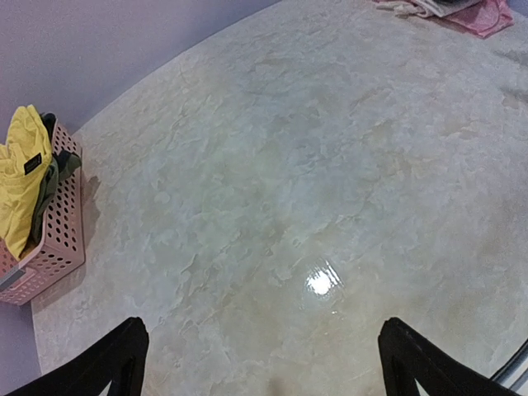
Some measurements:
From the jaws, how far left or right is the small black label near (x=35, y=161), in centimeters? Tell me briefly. 27.7 cm left or so.
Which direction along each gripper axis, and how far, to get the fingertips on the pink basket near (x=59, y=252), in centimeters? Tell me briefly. Go 26.0 cm left, 10.3 cm down and 17.0 cm forward.
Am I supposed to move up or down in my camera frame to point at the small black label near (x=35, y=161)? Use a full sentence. Shift up, then it points at the small black label near (x=35, y=161).
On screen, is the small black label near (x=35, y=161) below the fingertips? No.
